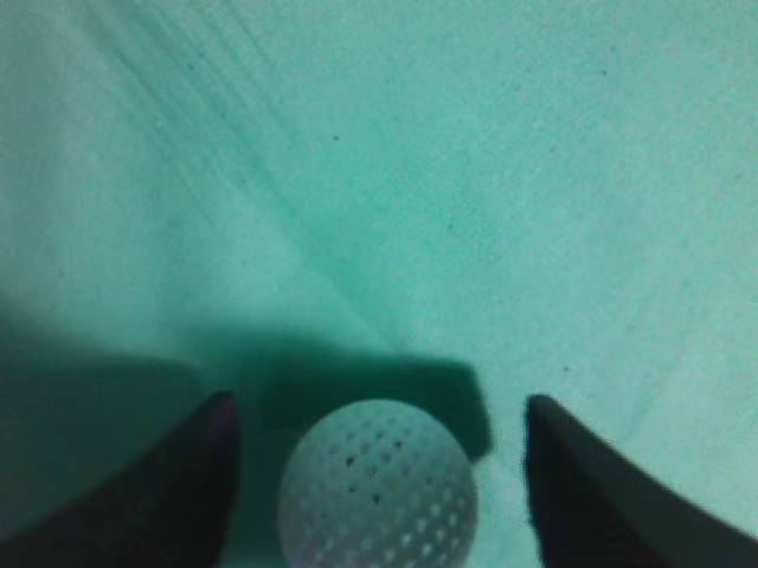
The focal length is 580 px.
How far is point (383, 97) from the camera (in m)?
0.152
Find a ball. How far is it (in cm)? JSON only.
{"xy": [379, 488], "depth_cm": 11.5}
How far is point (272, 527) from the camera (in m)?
0.151
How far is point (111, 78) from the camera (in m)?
0.153
